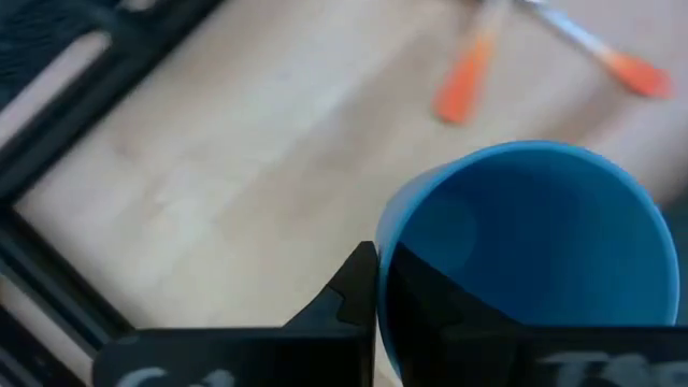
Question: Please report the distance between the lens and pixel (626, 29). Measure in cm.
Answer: The camera is 23.0 cm from pixel (626, 29).

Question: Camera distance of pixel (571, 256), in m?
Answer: It's about 0.119 m away.

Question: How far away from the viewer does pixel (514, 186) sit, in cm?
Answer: Estimated at 13.6 cm.

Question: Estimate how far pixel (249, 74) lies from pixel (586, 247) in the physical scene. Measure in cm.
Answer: Roughly 20.4 cm.

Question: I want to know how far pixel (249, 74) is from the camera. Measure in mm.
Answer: Approximately 225 mm.

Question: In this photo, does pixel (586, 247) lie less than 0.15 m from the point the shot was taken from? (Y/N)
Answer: Y

